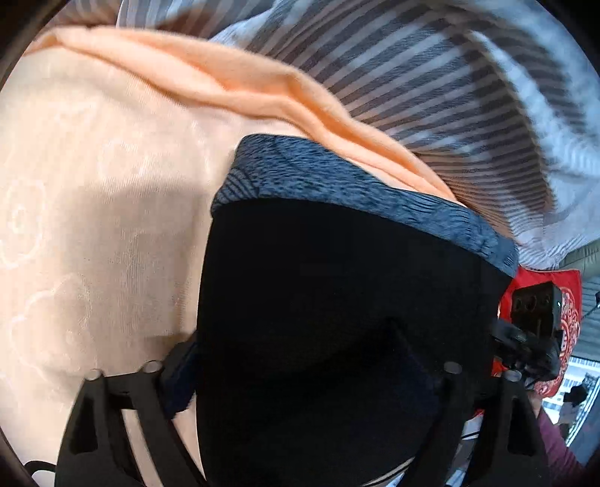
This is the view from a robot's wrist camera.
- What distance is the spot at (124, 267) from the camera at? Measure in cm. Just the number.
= 9.6
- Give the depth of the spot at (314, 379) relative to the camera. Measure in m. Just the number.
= 0.091
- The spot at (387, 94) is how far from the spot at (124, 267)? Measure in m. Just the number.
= 0.200
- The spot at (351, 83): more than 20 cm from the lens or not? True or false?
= false
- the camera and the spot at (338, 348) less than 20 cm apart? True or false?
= true
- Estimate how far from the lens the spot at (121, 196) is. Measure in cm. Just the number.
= 9.3
